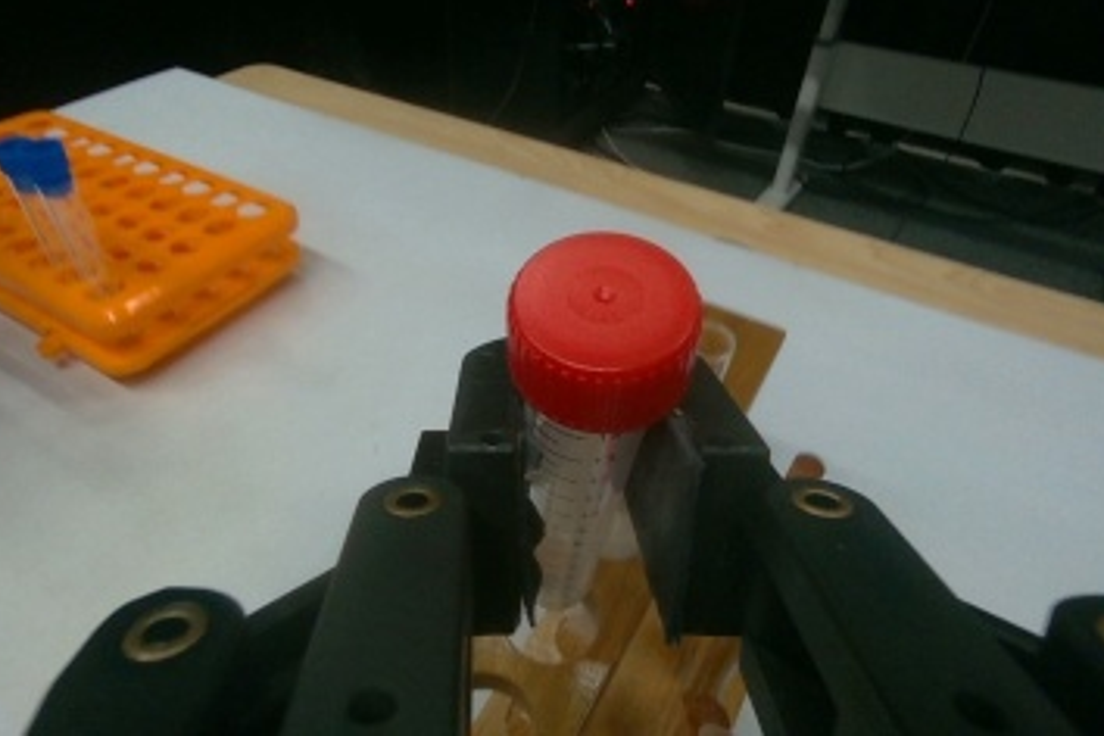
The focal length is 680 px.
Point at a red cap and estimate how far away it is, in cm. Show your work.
Location: (606, 294)
Opposite edges: (605, 235), (605, 431)
Size in pixels = 431 − 235 = 196 px
Actual size ≈ 2.2 cm
Distance = focal length × actual size / size in pixels = 680 × 2.2 / 196 = 7.6 cm
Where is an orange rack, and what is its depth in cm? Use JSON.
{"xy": [198, 232], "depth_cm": 34.9}
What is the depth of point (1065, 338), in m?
0.40
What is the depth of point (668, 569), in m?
0.08
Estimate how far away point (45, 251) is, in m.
0.30
